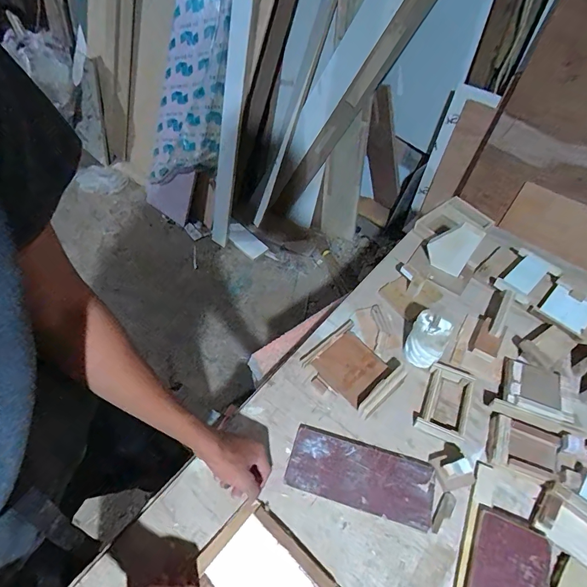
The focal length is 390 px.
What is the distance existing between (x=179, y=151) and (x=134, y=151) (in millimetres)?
513

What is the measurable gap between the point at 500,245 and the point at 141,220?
1.803 metres

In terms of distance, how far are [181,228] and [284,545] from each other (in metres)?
1.688

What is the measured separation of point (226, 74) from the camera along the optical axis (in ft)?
5.331

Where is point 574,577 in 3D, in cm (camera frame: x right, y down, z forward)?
(38.5, 38.9, 52.9)

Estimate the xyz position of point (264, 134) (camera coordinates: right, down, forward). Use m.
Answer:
(-0.155, -0.842, 2.047)

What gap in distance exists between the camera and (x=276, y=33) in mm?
1799

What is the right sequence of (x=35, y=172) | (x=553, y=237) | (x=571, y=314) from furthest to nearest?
(x=553, y=237)
(x=571, y=314)
(x=35, y=172)

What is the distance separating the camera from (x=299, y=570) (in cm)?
53.8

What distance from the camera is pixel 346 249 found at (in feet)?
6.054

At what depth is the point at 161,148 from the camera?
77.82 inches

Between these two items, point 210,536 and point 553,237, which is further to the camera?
point 553,237

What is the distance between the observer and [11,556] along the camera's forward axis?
0.391m

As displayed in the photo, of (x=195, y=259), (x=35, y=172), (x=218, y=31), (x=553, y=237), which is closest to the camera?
(x=35, y=172)

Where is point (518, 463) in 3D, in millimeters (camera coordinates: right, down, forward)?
(352, 267, 607)

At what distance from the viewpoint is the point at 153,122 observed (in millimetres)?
1994

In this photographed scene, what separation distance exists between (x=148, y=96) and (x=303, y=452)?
6.652ft

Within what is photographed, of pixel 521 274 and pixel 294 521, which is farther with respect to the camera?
pixel 521 274

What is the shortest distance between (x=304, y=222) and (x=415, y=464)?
154.1cm

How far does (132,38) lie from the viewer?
6.634 ft

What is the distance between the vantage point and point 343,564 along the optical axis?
552 millimetres

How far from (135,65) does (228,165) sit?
88.3 cm

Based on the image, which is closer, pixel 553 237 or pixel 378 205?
pixel 553 237
